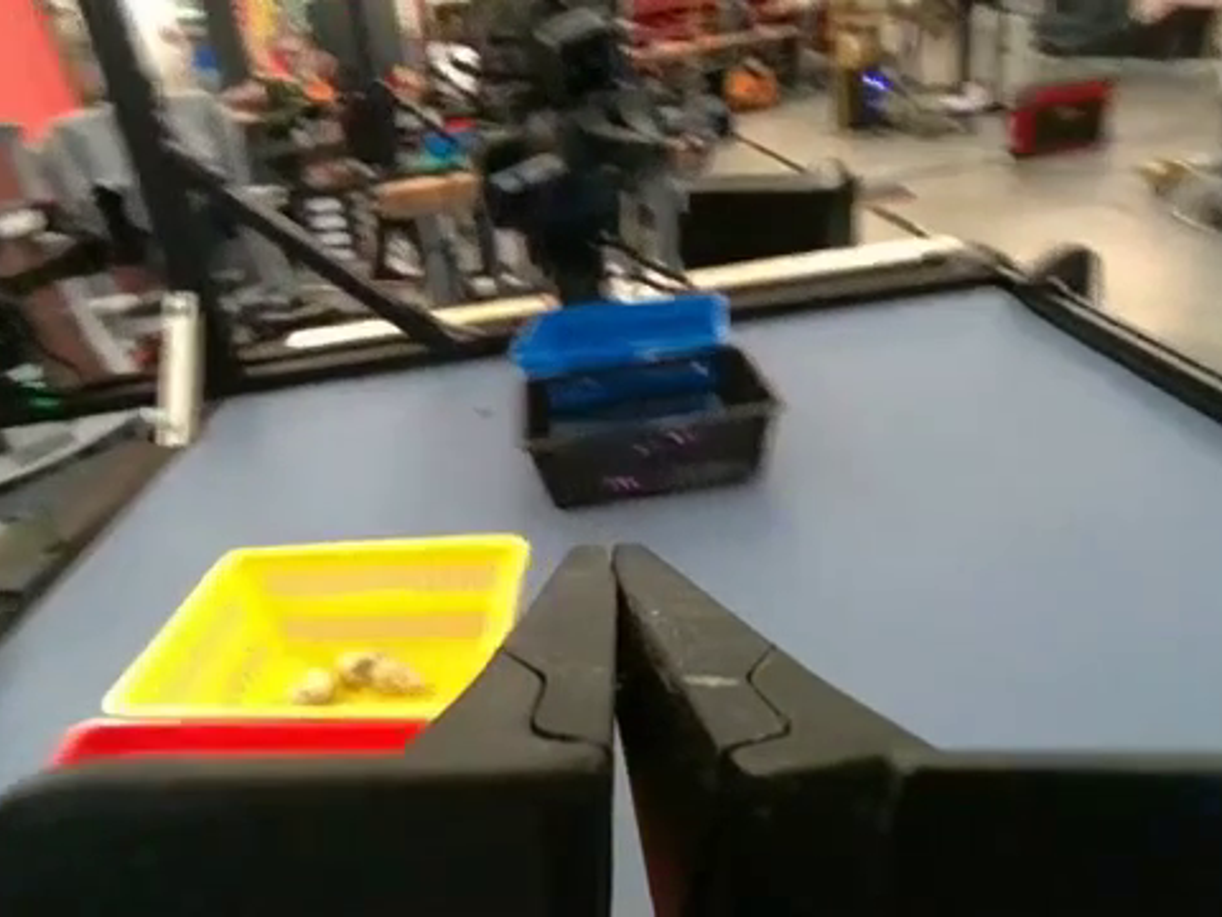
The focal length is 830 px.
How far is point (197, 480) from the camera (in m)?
0.65
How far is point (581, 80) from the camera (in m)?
0.58
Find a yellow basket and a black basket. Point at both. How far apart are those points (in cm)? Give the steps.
Yellow basket: pixel (411, 599), depth ≈ 40.3 cm
Black basket: pixel (609, 459), depth ≈ 48.6 cm
Difference in the image plane ≈ 12.5 cm
Depth difference = 48.6 − 40.3 = 8.3 cm
Straight-line distance = √(difference in the image plane² + depth difference²) = √(12.5² + 8.3²) = 15.0 cm
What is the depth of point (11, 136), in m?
1.57
